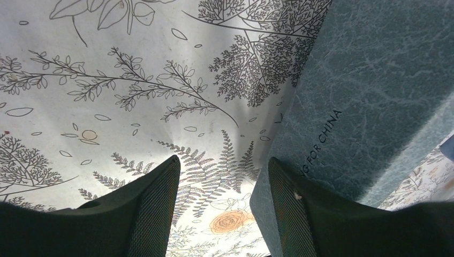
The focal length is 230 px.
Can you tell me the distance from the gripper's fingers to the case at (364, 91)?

8.8 centimeters away.

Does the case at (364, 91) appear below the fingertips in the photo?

No.

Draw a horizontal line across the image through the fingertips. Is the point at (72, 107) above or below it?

In the image, the point at (72, 107) is above the fingertips.

